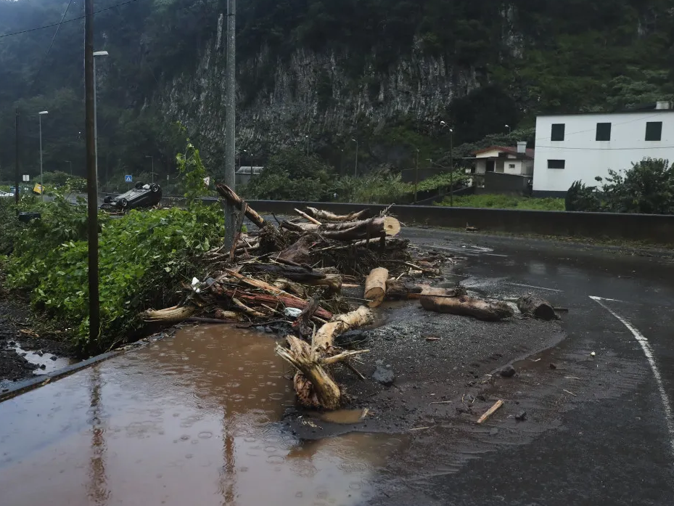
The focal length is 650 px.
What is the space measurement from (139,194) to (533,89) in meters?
54.5

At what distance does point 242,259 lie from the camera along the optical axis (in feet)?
38.0

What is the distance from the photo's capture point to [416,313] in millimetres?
10139

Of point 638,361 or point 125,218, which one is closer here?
point 638,361

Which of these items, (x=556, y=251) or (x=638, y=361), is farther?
(x=556, y=251)

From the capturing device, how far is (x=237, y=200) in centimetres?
1169

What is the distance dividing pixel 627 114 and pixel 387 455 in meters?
53.7

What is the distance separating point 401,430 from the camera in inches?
215

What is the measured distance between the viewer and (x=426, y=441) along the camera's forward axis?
527 centimetres

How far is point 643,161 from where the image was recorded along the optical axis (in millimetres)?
29150

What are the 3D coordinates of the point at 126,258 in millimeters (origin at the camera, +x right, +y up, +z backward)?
(-3934, -95, -12112)

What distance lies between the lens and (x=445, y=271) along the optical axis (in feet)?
50.4

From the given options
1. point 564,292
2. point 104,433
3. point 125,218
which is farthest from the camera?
point 125,218

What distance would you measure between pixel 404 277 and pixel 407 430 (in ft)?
26.7

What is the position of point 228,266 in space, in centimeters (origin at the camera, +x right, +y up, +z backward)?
(-184, -22, -1100)

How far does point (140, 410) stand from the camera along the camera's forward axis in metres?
5.77

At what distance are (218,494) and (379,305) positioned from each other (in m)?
6.75

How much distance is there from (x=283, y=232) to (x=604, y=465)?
29.9 ft

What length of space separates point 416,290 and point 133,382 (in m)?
5.79

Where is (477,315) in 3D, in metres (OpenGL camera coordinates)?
(2.06, -0.91, -9.65)

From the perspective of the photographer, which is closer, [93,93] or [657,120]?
[93,93]

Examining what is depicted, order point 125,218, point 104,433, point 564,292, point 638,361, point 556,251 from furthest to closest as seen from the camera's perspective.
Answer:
point 556,251, point 125,218, point 564,292, point 638,361, point 104,433

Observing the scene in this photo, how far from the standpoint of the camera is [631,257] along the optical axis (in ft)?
62.0
